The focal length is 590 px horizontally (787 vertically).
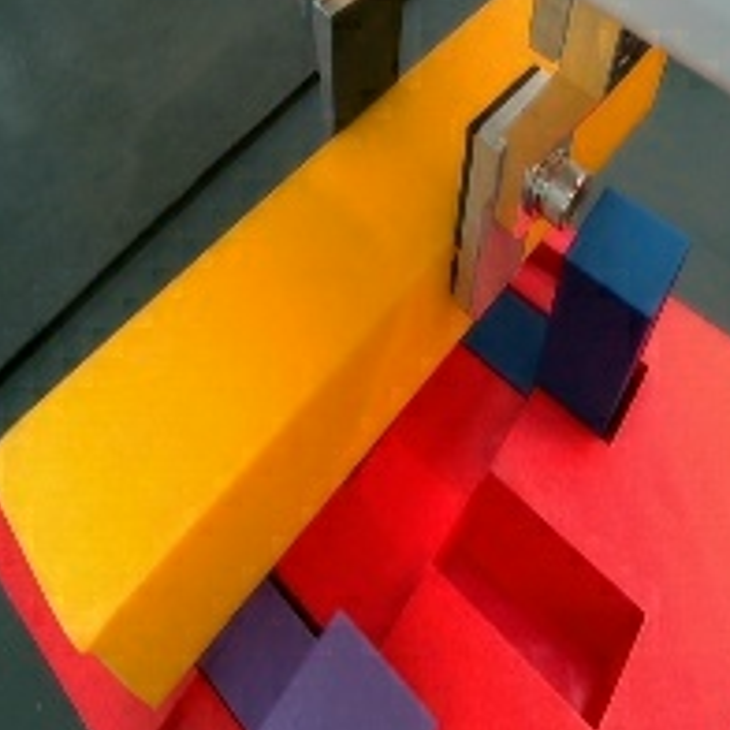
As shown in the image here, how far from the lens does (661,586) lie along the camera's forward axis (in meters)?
0.190

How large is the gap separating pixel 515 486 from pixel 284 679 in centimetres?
9.2

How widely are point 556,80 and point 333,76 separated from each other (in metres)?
0.050

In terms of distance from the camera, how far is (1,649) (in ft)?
0.812

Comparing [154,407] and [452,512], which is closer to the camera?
[154,407]

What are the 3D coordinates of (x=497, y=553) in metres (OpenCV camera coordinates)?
(0.052, 0.055, 0.230)

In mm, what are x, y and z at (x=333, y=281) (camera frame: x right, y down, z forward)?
(-6, -13, 120)

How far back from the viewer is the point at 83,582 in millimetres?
94

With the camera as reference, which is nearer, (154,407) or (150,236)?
(154,407)

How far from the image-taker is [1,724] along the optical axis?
0.772 ft

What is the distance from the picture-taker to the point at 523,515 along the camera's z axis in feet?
0.687

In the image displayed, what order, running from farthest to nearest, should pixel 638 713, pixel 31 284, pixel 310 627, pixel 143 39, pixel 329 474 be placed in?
pixel 143 39
pixel 31 284
pixel 310 627
pixel 638 713
pixel 329 474

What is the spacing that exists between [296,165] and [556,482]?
0.230m

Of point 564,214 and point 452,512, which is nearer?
point 564,214

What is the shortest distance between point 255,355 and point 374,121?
0.186 ft

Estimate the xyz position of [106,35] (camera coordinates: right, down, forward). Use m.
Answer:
(-0.145, -0.138, 0.322)

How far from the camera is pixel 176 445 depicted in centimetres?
10.4

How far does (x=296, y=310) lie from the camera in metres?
0.117

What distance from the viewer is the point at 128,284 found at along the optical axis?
1.082ft

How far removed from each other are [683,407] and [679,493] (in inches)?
1.08

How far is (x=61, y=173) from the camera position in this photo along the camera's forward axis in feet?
1.030

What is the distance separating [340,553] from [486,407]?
0.072 metres

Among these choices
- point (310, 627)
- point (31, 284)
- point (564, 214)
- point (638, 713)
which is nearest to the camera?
point (564, 214)
